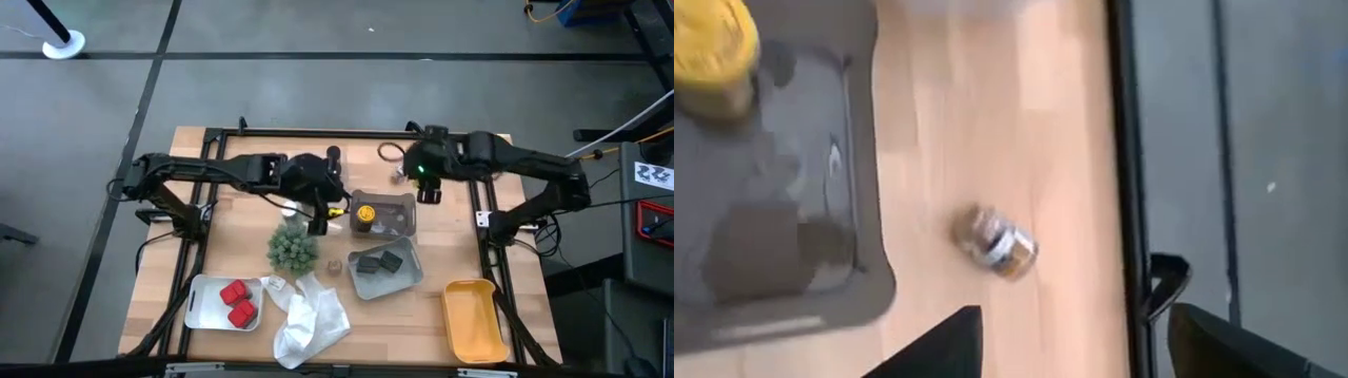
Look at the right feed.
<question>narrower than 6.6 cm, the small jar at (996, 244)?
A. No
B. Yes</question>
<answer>B.</answer>
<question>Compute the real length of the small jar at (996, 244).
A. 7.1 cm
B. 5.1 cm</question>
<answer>A.</answer>
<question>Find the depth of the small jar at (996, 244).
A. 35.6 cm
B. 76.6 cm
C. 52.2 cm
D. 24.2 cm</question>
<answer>A.</answer>
